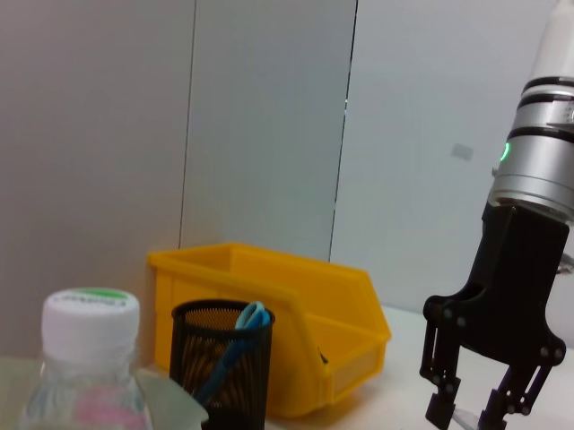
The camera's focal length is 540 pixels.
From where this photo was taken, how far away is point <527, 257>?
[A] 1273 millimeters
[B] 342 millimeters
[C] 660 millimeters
B
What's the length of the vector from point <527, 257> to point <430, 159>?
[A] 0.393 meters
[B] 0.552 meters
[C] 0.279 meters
B
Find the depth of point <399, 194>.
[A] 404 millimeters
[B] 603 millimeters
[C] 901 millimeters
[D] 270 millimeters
C
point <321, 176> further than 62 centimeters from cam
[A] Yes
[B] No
A
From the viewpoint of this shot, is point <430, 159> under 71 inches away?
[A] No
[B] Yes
B
